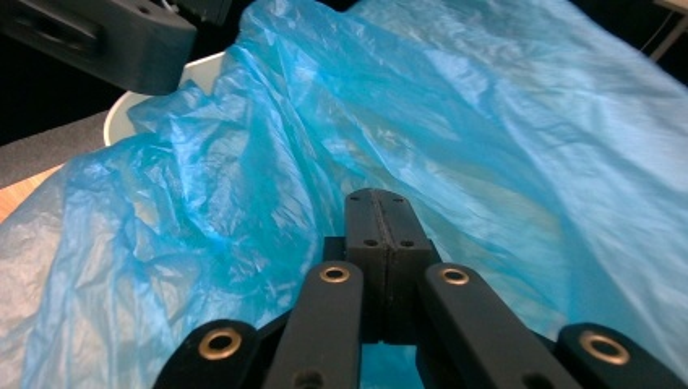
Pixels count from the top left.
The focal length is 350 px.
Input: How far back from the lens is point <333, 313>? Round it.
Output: 6 cm
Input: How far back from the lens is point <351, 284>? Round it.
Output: 7 cm
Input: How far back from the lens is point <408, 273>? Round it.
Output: 8 cm
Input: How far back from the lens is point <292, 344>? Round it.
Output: 5 cm
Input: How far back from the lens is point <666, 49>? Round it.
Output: 125 cm
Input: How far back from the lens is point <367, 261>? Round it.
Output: 8 cm
